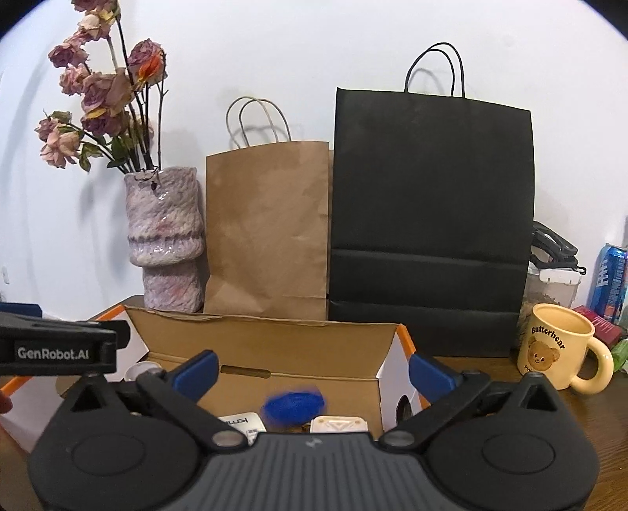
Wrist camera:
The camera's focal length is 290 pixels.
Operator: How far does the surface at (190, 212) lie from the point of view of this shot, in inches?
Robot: 15.9
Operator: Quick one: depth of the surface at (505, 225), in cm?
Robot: 28.2
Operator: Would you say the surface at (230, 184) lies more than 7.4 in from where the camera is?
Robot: Yes
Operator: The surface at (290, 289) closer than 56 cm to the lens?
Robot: Yes
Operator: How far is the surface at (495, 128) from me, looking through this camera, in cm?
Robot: 25.5
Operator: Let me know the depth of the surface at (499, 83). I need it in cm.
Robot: 30.8
